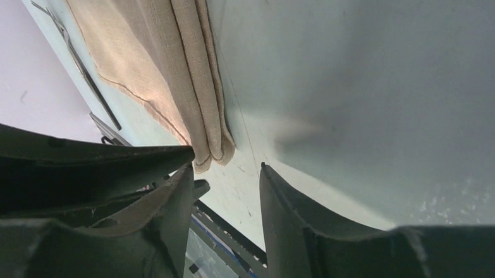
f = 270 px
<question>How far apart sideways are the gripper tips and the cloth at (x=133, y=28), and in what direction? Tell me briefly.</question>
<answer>Something like 2.5 in to the left.</answer>
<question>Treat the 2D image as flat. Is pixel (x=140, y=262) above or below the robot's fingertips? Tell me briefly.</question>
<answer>In the 2D image, pixel (x=140, y=262) is below the robot's fingertips.</answer>
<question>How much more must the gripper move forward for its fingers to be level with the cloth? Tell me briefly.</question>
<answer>3.7 in ahead.</answer>
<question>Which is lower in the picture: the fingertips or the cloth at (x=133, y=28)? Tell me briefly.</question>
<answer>The fingertips are lower in the picture.</answer>
